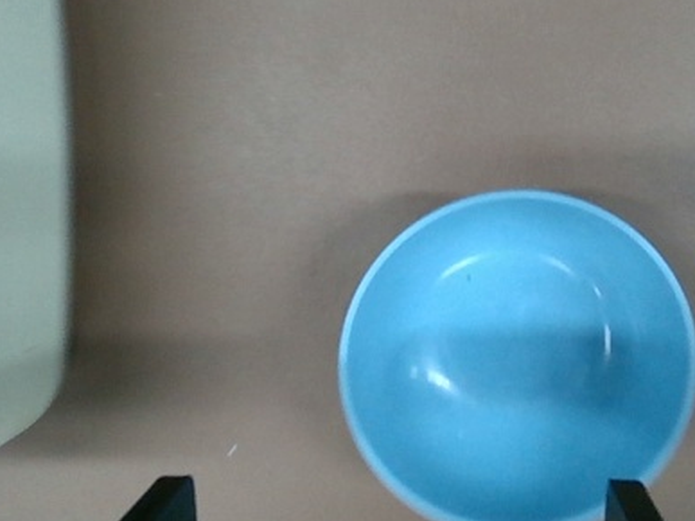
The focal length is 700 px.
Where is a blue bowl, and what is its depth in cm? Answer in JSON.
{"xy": [519, 347], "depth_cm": 30.7}
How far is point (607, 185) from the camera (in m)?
0.31
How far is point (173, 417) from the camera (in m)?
0.32
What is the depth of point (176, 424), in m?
0.32
